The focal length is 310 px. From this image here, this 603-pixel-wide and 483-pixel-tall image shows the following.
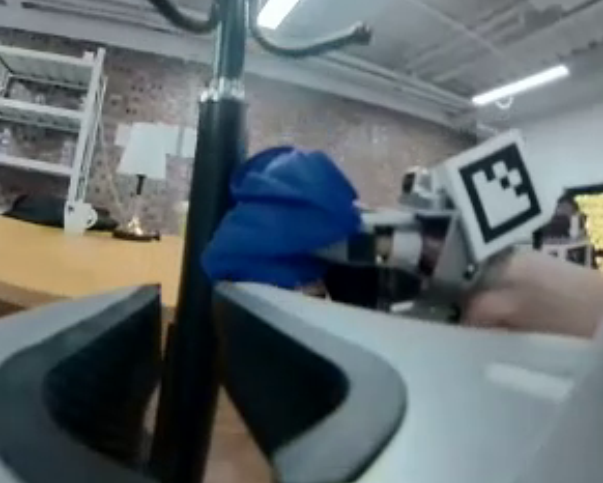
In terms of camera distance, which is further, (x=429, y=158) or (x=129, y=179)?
(x=429, y=158)

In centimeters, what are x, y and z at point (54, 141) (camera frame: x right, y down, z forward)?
(-192.9, -69.7, 187.5)

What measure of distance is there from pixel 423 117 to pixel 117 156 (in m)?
3.817

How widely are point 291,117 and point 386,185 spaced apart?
4.649 ft

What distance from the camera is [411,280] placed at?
0.766ft

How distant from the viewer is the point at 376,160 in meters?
3.680

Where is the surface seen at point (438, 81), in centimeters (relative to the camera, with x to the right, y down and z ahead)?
(172.1, -170.5, 350.7)

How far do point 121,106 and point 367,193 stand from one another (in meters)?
2.724

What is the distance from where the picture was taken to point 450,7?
2471 mm

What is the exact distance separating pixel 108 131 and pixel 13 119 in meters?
0.849

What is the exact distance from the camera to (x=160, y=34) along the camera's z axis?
2.196m

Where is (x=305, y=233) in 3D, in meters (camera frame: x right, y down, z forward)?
(0.003, -0.005, 0.205)

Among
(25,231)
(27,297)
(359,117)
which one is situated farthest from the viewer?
(359,117)

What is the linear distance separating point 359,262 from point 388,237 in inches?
0.96

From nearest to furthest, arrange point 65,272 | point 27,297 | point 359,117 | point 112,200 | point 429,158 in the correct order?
point 27,297 → point 65,272 → point 112,200 → point 359,117 → point 429,158

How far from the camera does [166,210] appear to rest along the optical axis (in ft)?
8.116

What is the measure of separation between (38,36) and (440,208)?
315.5cm

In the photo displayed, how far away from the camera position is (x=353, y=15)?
234.2cm

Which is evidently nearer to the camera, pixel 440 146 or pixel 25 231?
pixel 25 231

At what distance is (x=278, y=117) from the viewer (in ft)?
9.729

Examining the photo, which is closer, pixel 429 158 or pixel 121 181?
pixel 121 181

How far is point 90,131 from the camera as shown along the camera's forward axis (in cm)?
197.0

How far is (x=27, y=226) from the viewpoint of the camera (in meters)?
0.639
